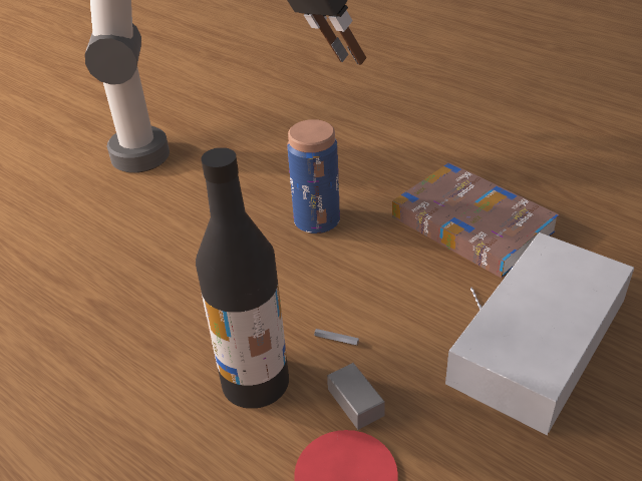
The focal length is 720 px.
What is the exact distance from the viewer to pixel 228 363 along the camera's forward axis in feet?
2.436

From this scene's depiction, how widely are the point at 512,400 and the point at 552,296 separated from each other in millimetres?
139

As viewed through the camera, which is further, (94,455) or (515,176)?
(515,176)

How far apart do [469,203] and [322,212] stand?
20.4 centimetres

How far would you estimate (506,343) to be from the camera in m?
0.764

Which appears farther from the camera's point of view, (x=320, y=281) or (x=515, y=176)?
(x=515, y=176)

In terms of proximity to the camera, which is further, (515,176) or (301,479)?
(515,176)

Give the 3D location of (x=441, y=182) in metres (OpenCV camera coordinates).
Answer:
(0.173, -0.082, 1.033)

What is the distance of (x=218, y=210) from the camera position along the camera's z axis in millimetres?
638

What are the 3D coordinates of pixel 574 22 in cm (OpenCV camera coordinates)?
(52.0, -44.8, 148.3)

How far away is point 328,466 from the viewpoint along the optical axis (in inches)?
28.41

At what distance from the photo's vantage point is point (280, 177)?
1.111 meters

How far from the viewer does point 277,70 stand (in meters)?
1.380

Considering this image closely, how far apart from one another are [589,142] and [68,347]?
829 mm

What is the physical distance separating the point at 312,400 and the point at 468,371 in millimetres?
171

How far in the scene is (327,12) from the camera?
0.993m

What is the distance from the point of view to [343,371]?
2.570 feet
